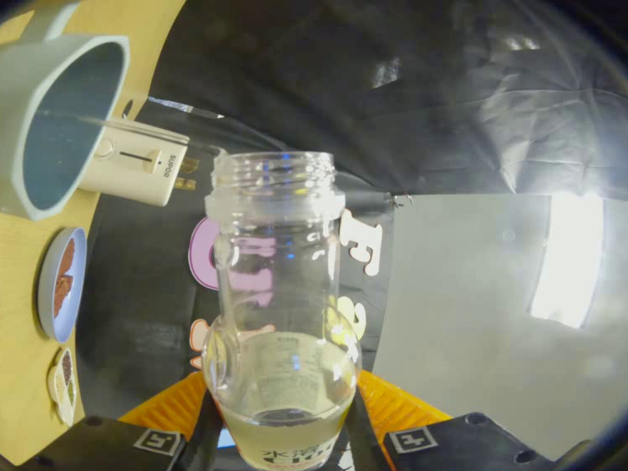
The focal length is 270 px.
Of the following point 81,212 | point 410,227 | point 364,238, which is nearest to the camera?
point 81,212

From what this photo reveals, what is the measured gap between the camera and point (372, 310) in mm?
1468

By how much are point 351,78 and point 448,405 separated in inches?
76.84

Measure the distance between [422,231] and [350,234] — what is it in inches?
23.80

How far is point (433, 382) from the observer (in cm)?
137.2

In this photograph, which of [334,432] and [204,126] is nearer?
[334,432]

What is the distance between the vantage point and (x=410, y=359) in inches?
59.73

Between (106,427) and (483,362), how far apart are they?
1764mm

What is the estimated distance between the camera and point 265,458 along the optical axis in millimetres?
86

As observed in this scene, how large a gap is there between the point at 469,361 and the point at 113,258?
5.948 ft

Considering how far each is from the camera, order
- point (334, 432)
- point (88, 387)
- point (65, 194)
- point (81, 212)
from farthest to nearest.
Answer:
1. point (88, 387)
2. point (81, 212)
3. point (334, 432)
4. point (65, 194)

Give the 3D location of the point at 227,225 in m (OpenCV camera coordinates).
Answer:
(-0.025, -0.004, 0.078)

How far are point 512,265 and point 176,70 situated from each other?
5.956 ft

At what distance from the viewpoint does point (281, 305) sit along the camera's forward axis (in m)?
0.083

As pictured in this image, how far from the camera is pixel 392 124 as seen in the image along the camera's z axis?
2.832 feet

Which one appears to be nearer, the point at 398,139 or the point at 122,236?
the point at 122,236

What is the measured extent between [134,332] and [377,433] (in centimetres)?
79.6

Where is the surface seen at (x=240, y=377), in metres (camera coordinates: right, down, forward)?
(-0.025, 0.057, 0.081)

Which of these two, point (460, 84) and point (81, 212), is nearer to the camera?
point (81, 212)

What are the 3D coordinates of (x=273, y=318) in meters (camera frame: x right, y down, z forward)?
(-0.013, 0.030, 0.083)

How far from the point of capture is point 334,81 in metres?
0.665

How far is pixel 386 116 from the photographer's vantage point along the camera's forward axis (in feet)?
2.689

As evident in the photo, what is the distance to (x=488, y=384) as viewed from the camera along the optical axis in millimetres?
1149
